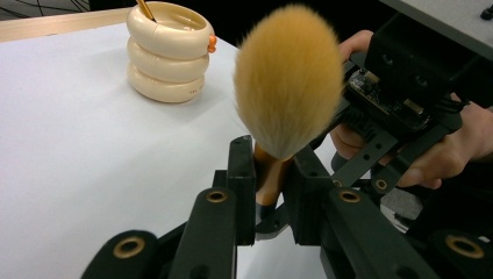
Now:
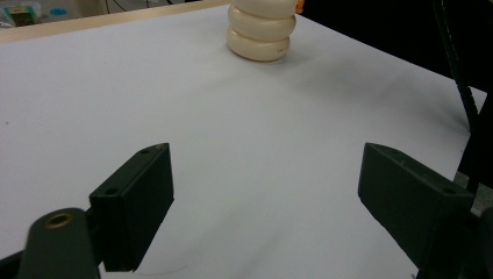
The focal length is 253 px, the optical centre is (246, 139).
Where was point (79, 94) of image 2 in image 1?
out of view
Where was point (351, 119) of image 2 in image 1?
hidden
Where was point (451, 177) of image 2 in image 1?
hidden
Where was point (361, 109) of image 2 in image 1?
hidden
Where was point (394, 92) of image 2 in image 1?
hidden
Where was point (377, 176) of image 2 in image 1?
on the gripper
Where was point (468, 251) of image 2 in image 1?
on the gripper
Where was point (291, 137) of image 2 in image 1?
hidden
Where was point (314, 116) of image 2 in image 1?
hidden
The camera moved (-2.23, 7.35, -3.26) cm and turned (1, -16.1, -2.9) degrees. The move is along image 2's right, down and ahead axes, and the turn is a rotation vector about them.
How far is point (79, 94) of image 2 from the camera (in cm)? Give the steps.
Match in image 1: out of view, so can't triangulate
Estimated depth ≈ 27.8 cm
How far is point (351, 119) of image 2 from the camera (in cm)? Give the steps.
Match in image 1: hidden, so can't triangulate
Estimated depth ≈ 32.6 cm
